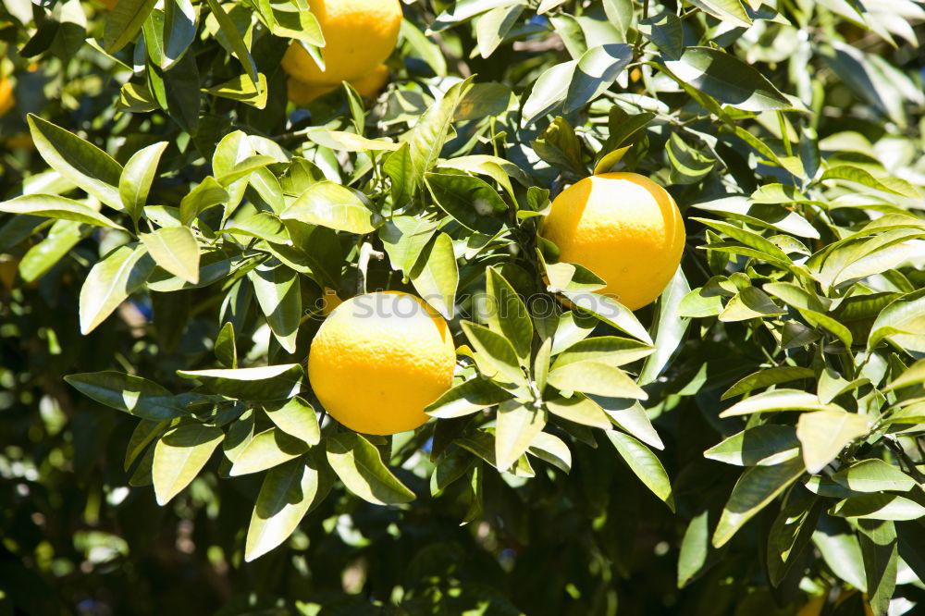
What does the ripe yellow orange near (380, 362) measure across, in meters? 0.080 m.
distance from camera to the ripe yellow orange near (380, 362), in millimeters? 704 mm.
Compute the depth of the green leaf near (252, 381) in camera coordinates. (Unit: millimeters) 734 mm.
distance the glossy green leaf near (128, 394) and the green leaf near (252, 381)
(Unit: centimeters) 7.5 cm.
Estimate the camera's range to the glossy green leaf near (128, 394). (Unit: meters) 0.748 m.
